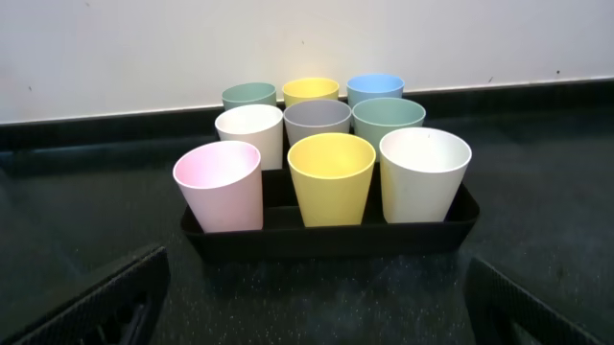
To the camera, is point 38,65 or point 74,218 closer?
point 74,218

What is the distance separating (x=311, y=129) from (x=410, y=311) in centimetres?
20.1

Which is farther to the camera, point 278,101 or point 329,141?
point 278,101

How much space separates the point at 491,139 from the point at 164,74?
0.524 m

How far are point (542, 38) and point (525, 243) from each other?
1.209 ft

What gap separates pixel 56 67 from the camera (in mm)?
507

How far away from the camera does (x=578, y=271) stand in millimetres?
259

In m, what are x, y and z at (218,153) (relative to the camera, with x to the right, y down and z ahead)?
(-0.084, -0.020, 0.319)

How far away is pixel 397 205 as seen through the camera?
0.291 metres

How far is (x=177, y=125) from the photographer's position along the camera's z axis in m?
0.545

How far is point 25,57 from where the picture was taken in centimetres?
49.8

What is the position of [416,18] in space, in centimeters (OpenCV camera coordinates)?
(17.5, -23.2, 46.3)

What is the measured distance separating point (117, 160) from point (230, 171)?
28.5 cm

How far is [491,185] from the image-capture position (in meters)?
0.361

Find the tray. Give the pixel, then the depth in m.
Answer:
[326,242], 0.286 m

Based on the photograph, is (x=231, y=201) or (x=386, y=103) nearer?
(x=231, y=201)

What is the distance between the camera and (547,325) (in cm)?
5.7

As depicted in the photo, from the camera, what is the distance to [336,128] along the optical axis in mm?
351
